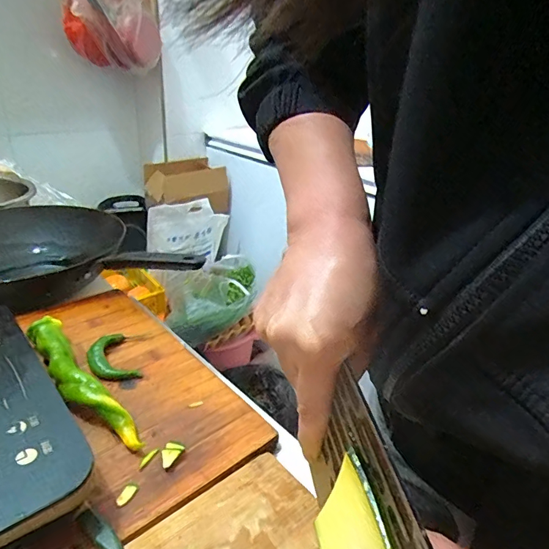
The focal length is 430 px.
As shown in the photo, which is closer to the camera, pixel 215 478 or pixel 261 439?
pixel 215 478

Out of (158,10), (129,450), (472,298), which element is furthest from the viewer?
(158,10)

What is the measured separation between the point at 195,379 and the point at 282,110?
0.307 metres

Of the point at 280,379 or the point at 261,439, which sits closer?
the point at 261,439

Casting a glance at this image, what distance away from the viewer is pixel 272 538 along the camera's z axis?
323 millimetres

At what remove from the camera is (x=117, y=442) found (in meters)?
0.401

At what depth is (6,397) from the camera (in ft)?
1.201

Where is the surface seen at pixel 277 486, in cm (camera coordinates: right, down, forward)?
(0.2, 17.8, 36.1)

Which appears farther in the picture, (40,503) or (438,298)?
(40,503)

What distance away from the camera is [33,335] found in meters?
0.497

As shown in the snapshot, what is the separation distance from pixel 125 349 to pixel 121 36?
1102 millimetres

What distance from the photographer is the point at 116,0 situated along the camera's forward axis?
4.234ft

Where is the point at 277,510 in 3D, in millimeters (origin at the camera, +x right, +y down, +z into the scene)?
(3, 188, 343)

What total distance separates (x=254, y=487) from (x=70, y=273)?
42.0 centimetres

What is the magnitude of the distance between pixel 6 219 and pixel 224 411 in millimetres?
627

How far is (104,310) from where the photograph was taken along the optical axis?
0.600m

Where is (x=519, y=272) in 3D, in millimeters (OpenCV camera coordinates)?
(94, -1, 165)

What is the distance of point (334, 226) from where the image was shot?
257 mm

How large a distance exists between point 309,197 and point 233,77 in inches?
72.26

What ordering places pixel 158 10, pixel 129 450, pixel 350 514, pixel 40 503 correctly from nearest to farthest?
pixel 350 514, pixel 40 503, pixel 129 450, pixel 158 10

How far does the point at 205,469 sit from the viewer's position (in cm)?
38.1

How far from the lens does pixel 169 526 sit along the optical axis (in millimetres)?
327

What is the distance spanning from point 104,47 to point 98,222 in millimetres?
589
